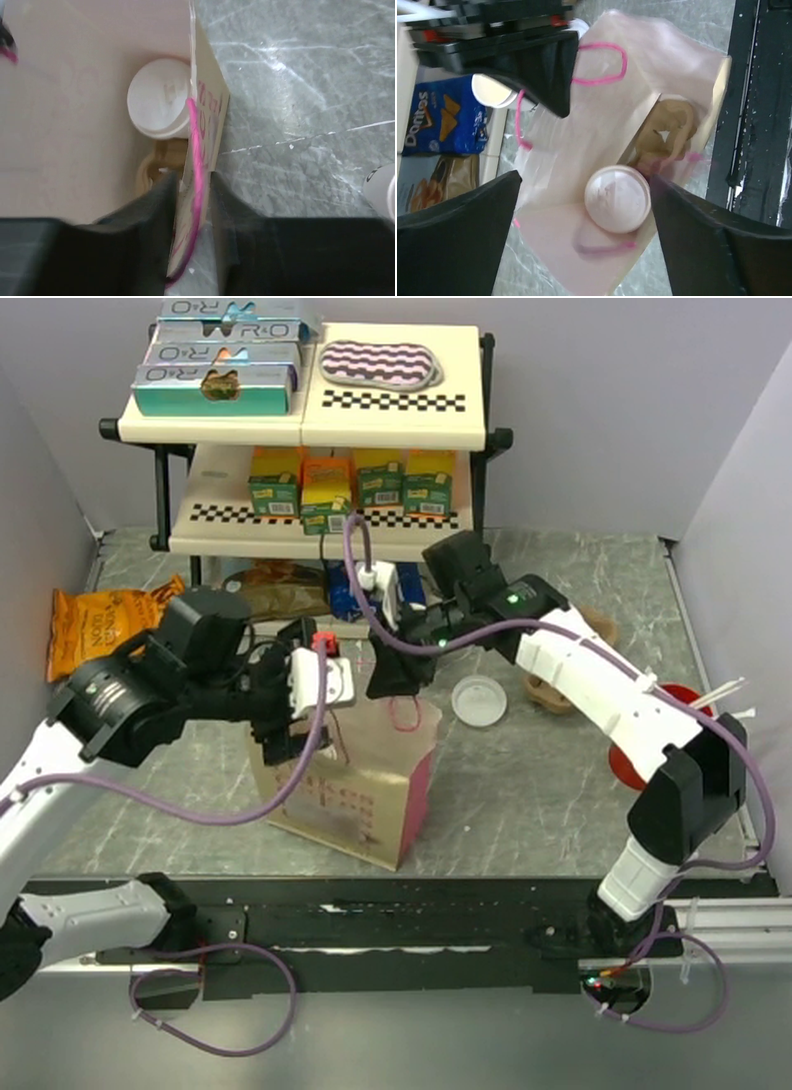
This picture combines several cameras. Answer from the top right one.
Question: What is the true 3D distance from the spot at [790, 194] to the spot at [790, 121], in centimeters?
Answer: 11.2 centimeters

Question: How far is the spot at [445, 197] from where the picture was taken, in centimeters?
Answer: 49.7 centimeters

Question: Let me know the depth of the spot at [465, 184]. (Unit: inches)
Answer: 19.8 inches

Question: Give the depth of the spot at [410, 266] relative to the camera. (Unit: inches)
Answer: 2.5 inches

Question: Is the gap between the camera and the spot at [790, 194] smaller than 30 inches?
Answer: Yes

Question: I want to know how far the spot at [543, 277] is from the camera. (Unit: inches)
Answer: 19.4 inches

